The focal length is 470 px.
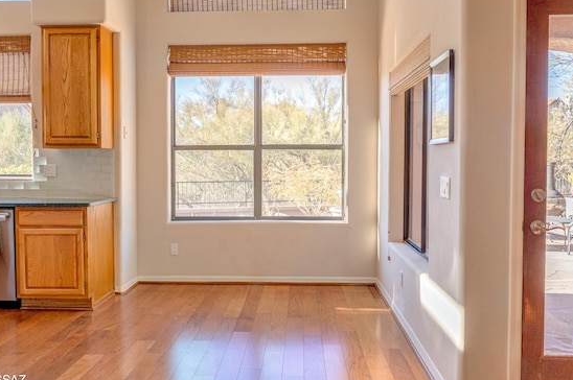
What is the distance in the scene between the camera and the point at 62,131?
4.01 m

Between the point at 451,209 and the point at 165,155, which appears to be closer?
the point at 451,209

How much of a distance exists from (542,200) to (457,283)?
1.78 ft

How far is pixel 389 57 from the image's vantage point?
403cm

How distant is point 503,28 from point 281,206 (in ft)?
9.71

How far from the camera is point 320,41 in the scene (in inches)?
180

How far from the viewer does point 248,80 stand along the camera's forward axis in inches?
185

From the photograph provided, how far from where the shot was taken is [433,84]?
268cm

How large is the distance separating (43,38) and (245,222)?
2453 millimetres

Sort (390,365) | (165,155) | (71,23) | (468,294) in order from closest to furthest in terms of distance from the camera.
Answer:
1. (468,294)
2. (390,365)
3. (71,23)
4. (165,155)

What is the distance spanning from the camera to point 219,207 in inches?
188

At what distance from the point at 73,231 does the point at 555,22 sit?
3.56m

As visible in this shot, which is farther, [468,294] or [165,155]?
[165,155]

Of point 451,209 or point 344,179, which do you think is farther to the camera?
point 344,179

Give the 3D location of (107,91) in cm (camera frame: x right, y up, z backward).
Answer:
(-159, 87, -411)

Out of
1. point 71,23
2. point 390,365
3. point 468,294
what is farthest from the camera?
point 71,23

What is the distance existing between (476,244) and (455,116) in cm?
62

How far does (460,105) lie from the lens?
7.33 feet

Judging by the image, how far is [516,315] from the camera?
2.25 meters

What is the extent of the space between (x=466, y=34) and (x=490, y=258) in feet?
3.40

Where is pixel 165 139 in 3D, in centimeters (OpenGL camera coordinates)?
(-120, 50, -463)

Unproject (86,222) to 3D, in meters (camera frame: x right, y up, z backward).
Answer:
(-1.63, -0.27, -3.81)

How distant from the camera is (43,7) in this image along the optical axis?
154 inches
